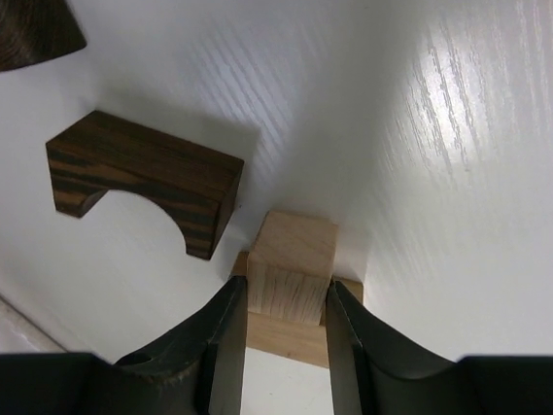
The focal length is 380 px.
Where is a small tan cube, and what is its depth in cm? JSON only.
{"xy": [292, 253], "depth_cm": 13.7}
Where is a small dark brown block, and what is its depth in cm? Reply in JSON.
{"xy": [104, 153], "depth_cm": 12.5}
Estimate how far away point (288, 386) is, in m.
0.245
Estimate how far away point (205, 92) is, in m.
0.131
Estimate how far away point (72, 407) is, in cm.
3.6
